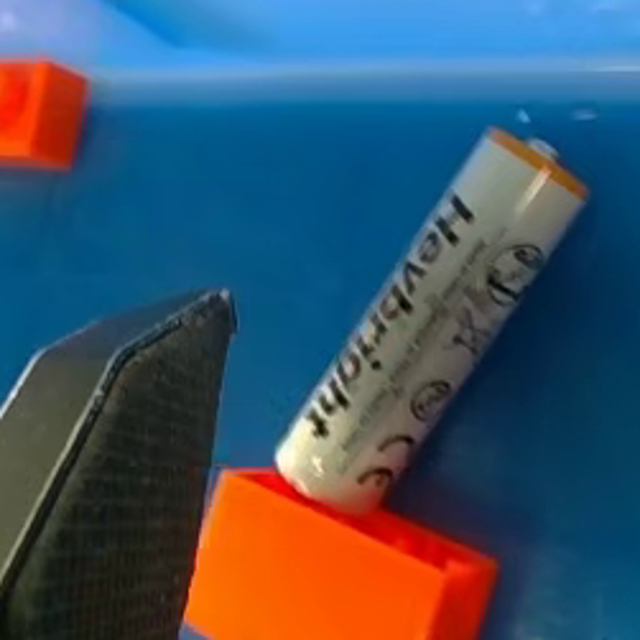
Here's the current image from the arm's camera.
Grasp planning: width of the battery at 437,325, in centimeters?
The real-world width of the battery at 437,325 is close to 1.5 cm.
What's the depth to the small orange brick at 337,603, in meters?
Seen from the camera, the small orange brick at 337,603 lies at a depth of 0.121 m.
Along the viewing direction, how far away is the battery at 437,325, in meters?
The distance from the camera to the battery at 437,325 is 0.127 m.
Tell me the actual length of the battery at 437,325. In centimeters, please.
Lengthwise, the battery at 437,325 comes in at around 5.3 cm.
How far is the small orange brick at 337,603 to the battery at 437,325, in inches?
The straight-line distance between the small orange brick at 337,603 and the battery at 437,325 is 1.4 in.
